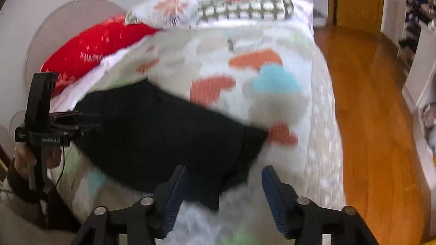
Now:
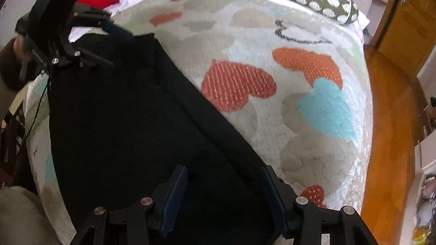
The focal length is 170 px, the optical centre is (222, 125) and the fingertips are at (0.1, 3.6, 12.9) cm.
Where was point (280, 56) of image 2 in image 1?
[235, 63]
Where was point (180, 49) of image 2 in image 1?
[167, 82]
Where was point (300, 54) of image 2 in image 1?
[248, 56]
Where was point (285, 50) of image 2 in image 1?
[237, 57]
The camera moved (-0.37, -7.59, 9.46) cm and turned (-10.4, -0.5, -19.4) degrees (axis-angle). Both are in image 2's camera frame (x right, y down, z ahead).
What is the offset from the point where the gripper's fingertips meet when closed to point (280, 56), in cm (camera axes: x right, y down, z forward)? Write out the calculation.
Match in image 1: (235, 63)
Lens distortion: too large to triangulate
Estimated depth ~ 22.3 cm
Right of the camera ~ 8.3 cm
Down from the camera ~ -10.0 cm
From the fingertips = (right, down, depth) - fingertips = (8.3, -10.0, 22.3) - (0.1, 3.6, 12.9) = (8.2, -13.6, 9.4) cm
Between the fingers? no
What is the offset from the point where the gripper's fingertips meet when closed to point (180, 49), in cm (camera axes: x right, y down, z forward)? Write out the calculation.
Match in image 1: (167, 82)
Lens distortion: too large to triangulate
Estimated depth ~ 24.9 cm
Right of the camera ~ -6.9 cm
Down from the camera ~ -12.3 cm
From the fingertips = (right, down, depth) - fingertips = (-6.9, -12.3, 24.9) - (0.1, 3.6, 12.9) = (-7.0, -15.9, 12.0) cm
Between the fingers? no
